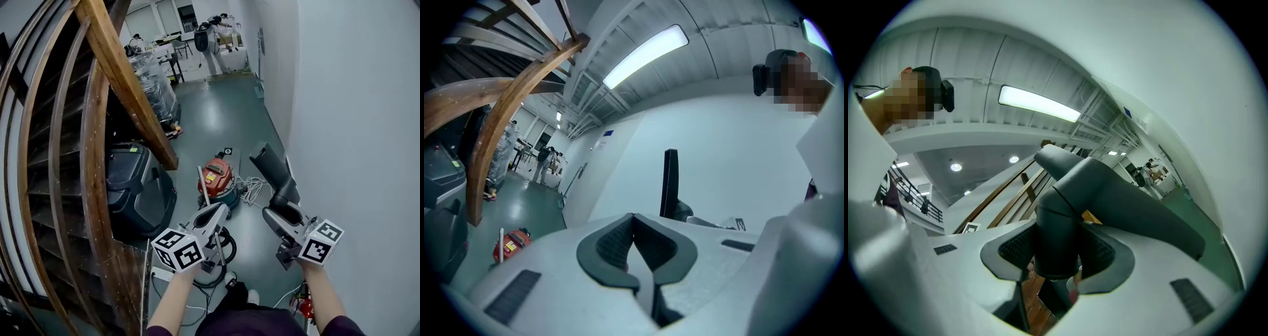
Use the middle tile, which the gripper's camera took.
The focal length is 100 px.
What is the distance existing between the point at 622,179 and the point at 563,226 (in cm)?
135.5

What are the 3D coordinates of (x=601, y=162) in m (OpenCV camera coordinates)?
(-0.461, -0.057, 1.373)

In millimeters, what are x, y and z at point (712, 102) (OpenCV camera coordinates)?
(704, -581, 650)

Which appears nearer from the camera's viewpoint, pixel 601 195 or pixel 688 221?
pixel 688 221

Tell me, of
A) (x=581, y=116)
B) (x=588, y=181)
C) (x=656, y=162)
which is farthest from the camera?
(x=581, y=116)

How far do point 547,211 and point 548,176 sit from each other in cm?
189.8

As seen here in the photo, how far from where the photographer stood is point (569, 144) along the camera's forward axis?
5.319 m

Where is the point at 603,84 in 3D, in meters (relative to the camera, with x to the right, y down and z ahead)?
(-0.460, -1.271, 1.242)

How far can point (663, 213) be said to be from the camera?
202 millimetres

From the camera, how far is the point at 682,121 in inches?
31.01

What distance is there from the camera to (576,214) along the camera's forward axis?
120.6 cm

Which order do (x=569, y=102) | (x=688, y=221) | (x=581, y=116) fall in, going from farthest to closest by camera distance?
(x=581, y=116), (x=569, y=102), (x=688, y=221)

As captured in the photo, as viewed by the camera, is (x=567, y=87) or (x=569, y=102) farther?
(x=569, y=102)

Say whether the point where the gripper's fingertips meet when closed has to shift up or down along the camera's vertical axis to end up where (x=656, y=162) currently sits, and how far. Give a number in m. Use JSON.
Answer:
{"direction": "up", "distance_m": 0.086}

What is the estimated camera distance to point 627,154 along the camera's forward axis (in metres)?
1.067

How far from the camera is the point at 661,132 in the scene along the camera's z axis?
0.903 m

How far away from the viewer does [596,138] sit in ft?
7.172

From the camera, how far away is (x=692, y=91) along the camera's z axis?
87.2 cm

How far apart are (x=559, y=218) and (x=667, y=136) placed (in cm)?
206.0

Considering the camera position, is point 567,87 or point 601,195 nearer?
point 601,195

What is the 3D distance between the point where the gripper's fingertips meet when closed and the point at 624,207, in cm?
72.1

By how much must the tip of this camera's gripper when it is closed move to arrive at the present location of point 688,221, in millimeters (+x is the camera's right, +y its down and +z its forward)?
(81, 35, 28)

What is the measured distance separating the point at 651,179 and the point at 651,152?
24.9 cm

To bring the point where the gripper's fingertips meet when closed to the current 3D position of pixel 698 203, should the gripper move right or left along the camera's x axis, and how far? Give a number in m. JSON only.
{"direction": "right", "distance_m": 0.352}

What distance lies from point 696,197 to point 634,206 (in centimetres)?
42.6

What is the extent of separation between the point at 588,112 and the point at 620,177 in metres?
2.151

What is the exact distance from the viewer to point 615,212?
804 mm
